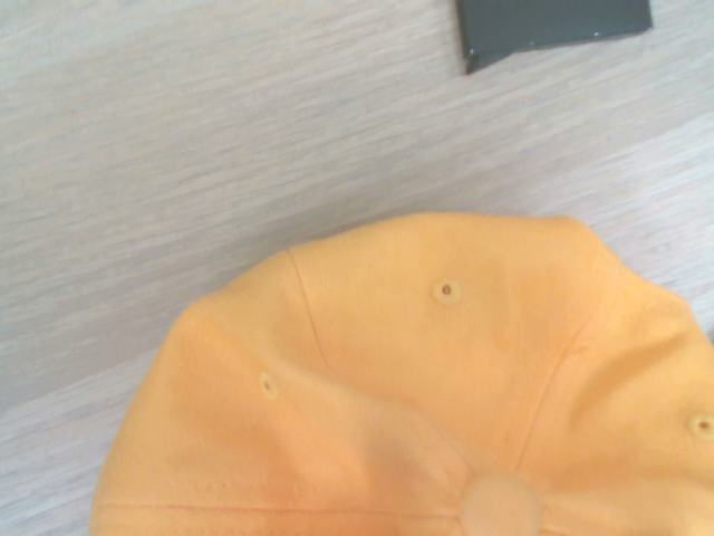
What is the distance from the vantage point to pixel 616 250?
0.772 feet

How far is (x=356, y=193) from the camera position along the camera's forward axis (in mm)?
234

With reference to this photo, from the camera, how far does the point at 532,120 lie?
233 mm

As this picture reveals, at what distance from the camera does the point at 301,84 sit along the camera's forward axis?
0.763 ft

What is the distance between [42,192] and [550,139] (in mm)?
175

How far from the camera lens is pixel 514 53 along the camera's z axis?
9.16 inches

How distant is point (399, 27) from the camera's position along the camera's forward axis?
23.2 centimetres

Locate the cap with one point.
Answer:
[446,381]

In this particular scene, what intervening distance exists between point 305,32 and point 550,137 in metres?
0.09

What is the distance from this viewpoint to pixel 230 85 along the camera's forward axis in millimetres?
232

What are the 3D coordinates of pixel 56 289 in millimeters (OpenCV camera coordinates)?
(-103, 10, 233)

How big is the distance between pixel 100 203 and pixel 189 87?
0.05m

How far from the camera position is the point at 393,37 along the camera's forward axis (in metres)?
0.23

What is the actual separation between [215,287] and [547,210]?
118mm

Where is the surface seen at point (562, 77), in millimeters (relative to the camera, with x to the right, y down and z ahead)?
(70, -63, 233)
